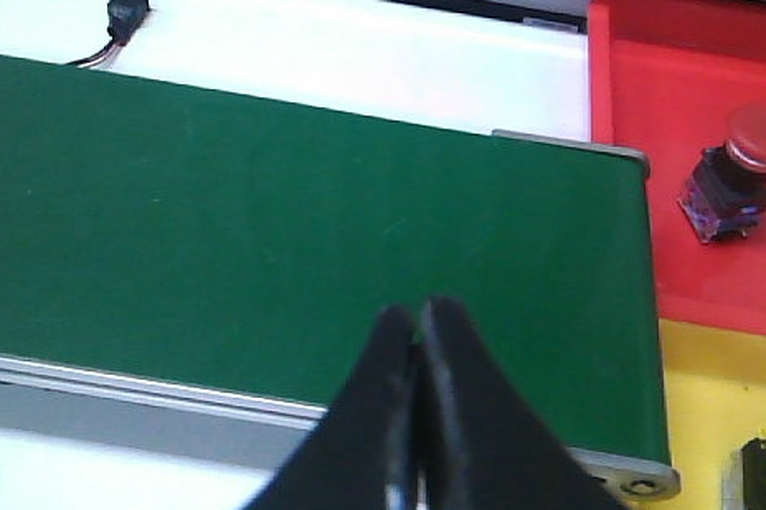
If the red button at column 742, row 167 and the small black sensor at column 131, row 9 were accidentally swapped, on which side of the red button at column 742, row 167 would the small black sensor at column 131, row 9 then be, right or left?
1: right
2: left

1

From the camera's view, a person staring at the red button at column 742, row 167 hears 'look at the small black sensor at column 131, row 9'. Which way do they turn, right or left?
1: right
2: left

2

